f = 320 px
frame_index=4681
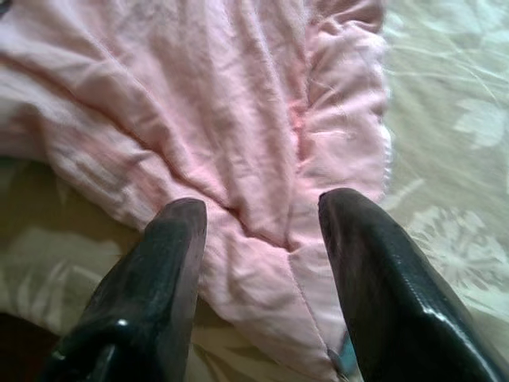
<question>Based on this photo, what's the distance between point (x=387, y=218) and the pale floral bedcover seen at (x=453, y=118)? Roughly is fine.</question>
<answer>around 0.15m</answer>
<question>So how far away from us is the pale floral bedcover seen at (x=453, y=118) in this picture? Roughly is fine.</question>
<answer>around 0.19m</answer>
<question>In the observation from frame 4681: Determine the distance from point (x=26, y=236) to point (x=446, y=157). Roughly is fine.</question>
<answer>around 0.24m</answer>
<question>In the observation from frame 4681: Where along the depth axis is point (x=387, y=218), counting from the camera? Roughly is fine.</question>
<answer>around 0.08m</answer>
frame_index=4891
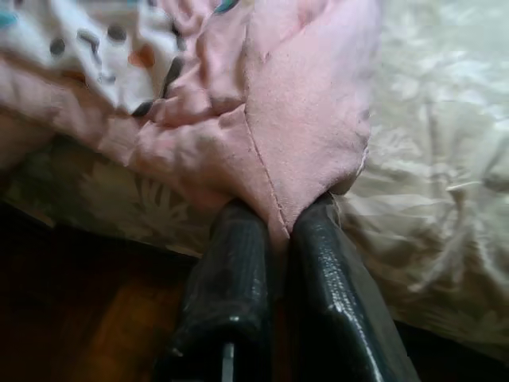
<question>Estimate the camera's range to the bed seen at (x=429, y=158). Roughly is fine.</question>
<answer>around 0.31m</answer>
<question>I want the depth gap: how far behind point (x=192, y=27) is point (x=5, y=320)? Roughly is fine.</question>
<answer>around 0.62m</answer>
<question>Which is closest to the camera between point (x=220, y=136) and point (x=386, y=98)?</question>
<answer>point (x=220, y=136)</answer>
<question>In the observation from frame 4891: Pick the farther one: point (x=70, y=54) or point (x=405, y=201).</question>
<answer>point (x=405, y=201)</answer>
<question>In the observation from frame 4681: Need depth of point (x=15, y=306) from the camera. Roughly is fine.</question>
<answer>around 0.18m</answer>
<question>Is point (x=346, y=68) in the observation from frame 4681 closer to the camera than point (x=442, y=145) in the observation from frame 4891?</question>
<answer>yes</answer>
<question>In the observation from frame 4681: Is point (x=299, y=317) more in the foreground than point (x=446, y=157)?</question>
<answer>yes</answer>
